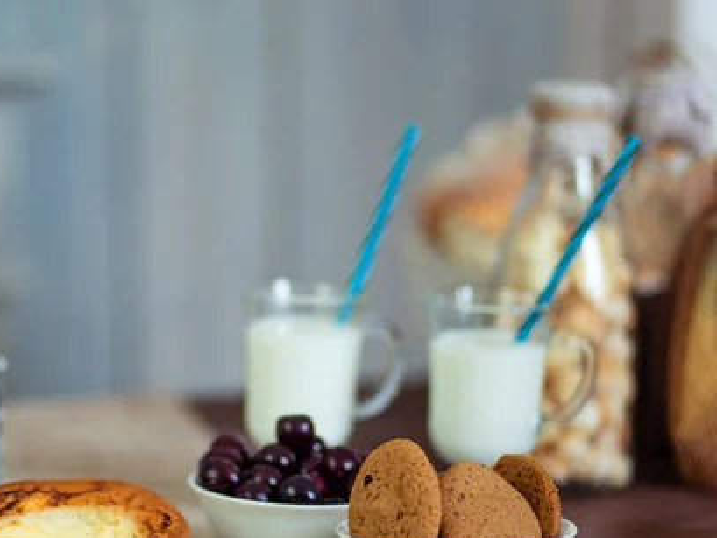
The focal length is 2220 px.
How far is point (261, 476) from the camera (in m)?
1.131
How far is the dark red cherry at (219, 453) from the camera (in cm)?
115.6
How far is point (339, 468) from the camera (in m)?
1.125
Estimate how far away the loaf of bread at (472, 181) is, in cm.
159.2
